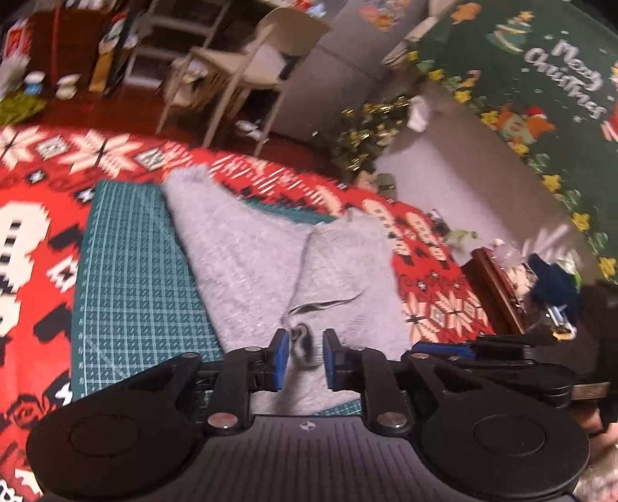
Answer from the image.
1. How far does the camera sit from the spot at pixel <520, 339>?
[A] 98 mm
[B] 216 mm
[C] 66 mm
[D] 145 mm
B
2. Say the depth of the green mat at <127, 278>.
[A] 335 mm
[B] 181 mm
B
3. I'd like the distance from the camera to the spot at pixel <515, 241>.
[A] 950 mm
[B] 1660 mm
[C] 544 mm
A
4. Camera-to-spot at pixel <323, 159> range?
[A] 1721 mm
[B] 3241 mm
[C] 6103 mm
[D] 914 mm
A
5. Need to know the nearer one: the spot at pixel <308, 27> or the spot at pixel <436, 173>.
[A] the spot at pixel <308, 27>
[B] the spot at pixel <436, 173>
A
